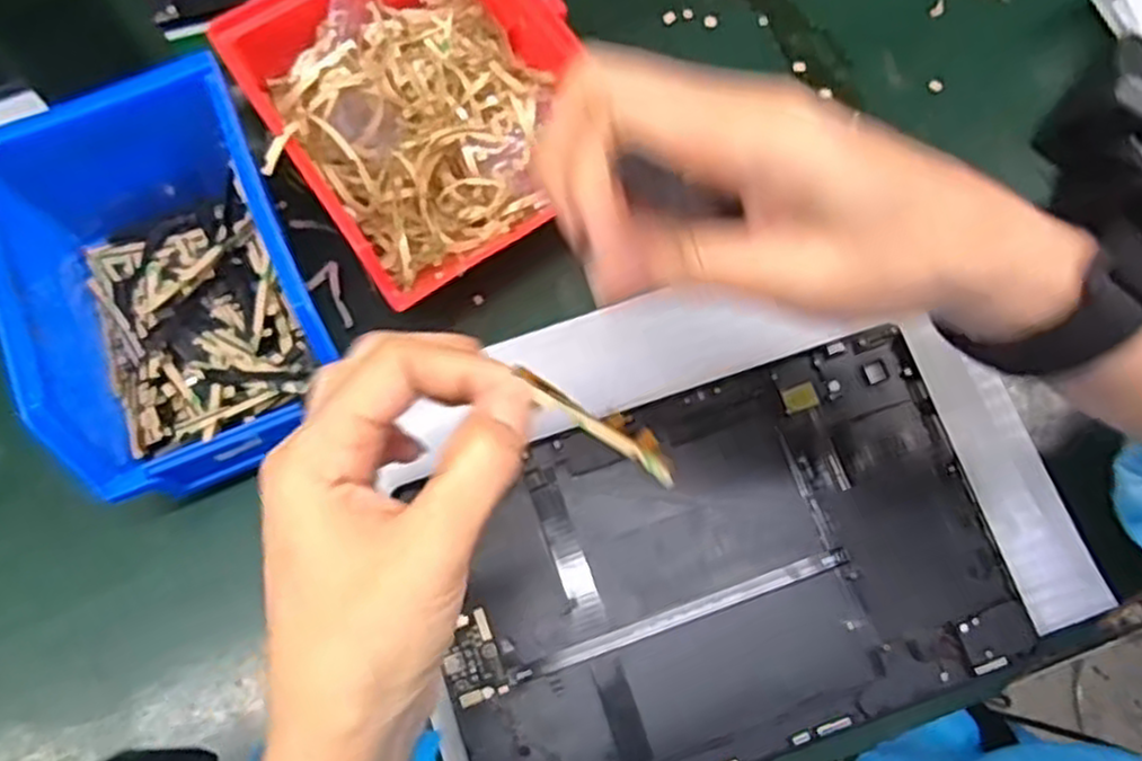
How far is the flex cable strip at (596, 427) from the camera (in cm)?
23.8
